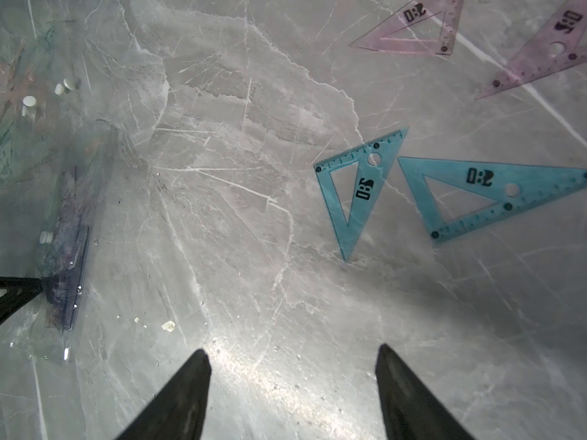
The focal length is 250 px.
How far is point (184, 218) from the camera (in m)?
0.240
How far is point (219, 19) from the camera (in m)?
0.268
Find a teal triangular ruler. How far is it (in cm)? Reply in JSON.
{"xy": [370, 179], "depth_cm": 19.9}
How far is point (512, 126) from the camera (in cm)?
17.9
